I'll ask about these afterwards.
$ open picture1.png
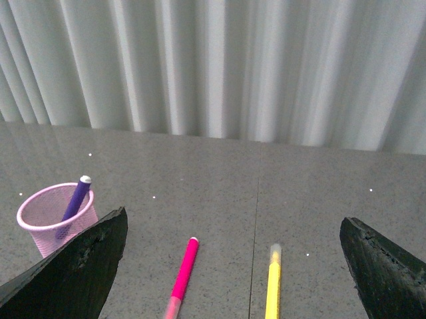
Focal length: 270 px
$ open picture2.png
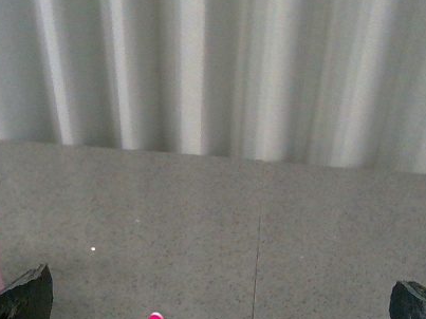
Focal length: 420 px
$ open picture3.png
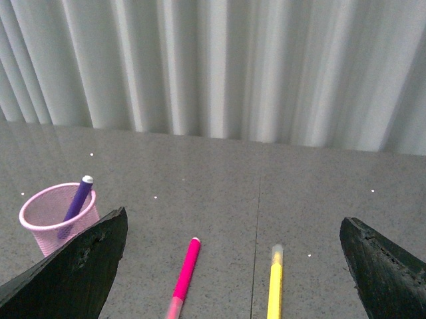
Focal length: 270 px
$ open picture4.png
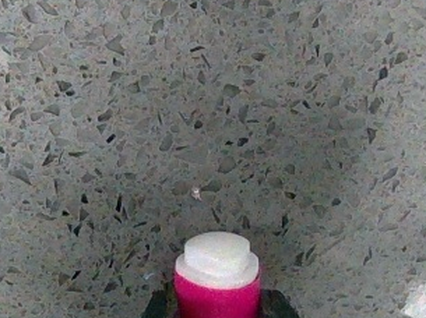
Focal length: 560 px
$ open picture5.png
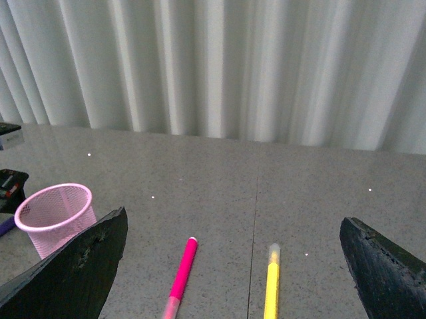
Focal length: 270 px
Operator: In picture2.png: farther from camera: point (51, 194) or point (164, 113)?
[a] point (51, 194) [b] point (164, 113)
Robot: [b] point (164, 113)
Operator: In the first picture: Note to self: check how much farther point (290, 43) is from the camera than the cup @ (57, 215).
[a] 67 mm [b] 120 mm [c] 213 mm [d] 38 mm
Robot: [c] 213 mm
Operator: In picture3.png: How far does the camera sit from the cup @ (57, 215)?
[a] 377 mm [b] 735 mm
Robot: [a] 377 mm
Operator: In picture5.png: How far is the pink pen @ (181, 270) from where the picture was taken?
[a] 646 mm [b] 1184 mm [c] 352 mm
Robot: [c] 352 mm
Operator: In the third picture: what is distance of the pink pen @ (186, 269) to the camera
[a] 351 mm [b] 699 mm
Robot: [a] 351 mm
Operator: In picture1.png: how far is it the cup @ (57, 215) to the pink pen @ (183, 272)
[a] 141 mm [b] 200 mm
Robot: [b] 200 mm
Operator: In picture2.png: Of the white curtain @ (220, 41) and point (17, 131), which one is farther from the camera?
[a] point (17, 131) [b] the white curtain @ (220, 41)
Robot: [a] point (17, 131)
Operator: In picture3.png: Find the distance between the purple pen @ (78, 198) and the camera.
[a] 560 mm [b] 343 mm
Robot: [b] 343 mm
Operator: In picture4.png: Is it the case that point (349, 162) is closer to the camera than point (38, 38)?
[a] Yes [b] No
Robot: [b] No
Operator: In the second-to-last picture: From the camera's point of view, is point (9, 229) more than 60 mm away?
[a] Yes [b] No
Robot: [a] Yes
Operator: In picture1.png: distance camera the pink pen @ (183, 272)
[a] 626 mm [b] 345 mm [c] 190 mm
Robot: [b] 345 mm
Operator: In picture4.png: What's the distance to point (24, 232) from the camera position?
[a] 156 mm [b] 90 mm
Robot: [b] 90 mm
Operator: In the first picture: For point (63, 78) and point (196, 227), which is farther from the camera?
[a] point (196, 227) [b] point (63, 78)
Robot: [b] point (63, 78)
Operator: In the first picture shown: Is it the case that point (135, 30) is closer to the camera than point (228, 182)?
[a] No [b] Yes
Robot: [a] No
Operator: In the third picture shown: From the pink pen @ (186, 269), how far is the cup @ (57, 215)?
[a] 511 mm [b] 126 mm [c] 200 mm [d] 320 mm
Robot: [c] 200 mm
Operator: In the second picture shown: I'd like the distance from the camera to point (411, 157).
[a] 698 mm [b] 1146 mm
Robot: [a] 698 mm
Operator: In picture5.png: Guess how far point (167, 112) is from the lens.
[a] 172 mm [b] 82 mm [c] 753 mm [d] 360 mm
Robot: [c] 753 mm
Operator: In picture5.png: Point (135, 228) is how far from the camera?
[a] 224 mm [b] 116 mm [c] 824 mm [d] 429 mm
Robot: [d] 429 mm
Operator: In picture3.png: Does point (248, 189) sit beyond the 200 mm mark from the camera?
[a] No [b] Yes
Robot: [b] Yes
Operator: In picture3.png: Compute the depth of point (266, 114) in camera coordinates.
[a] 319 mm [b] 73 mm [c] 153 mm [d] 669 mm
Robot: [d] 669 mm
